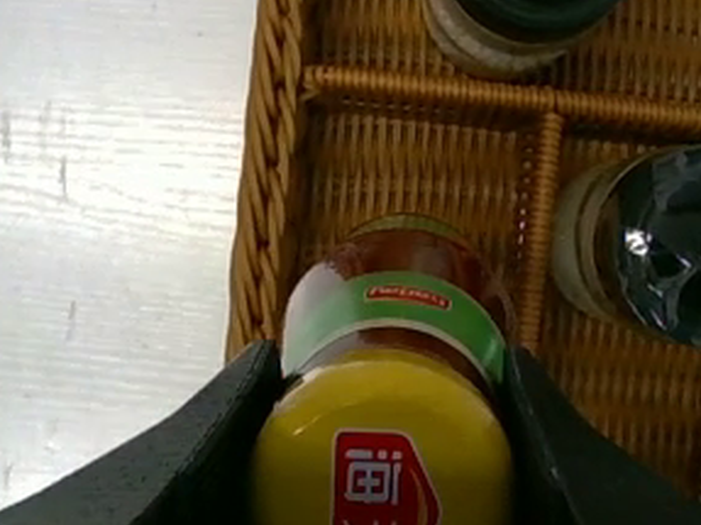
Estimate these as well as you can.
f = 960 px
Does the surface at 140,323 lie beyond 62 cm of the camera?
No
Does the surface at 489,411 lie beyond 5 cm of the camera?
Yes
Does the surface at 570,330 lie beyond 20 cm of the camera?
Yes
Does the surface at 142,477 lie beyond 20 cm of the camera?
No
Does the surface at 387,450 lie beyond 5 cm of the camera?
Yes
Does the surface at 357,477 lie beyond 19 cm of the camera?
No
